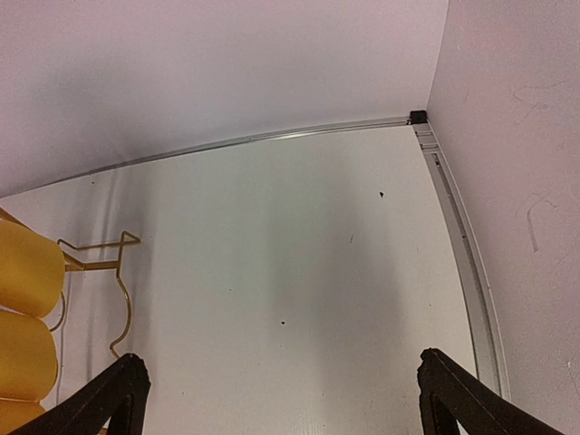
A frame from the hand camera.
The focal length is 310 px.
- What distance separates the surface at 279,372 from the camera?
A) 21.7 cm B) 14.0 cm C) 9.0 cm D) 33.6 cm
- D)
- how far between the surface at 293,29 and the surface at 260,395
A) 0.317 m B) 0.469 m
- B)
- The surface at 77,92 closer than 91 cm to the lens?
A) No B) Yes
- B)
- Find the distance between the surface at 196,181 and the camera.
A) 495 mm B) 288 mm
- A)
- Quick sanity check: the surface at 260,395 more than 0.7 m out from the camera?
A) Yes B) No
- B)
